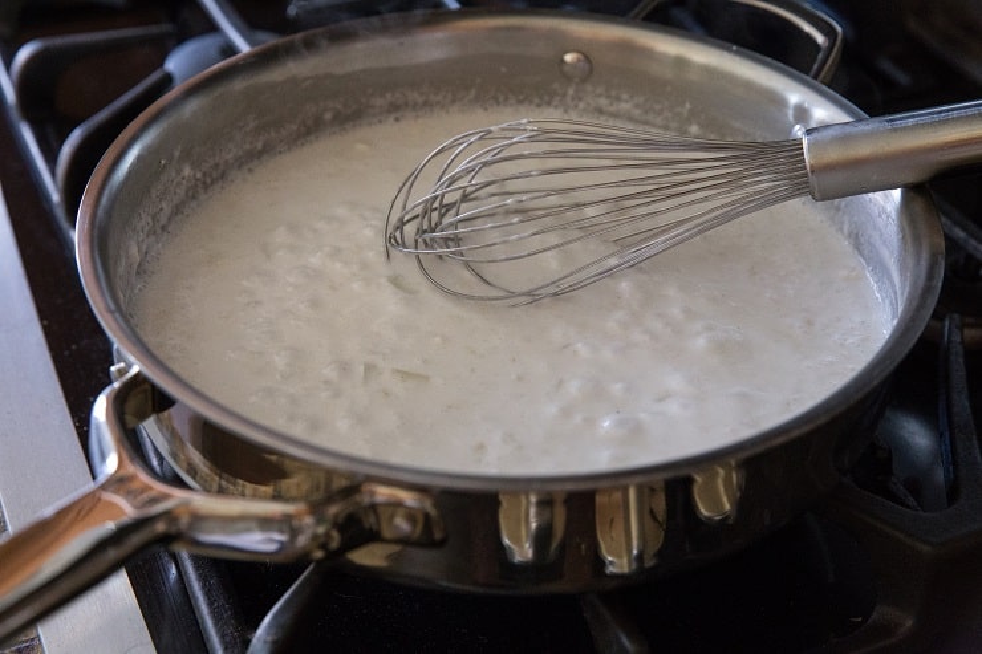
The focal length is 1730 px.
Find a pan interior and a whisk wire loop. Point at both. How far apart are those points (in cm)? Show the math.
Pan interior: at (374, 113), depth ~ 61.4 cm
Whisk wire loop: at (573, 203), depth ~ 58.1 cm
Gap in the image plane ~ 7.7 cm
Depth gap = 61.4 - 58.1 = 3.3 cm
Straight-line distance = sqrt(gap in the image plane**2 + depth gap**2) = sqrt(7.7**2 + 3.3**2) = 8.4 cm
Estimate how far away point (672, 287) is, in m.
0.541
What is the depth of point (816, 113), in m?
0.550
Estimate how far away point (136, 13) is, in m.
0.700
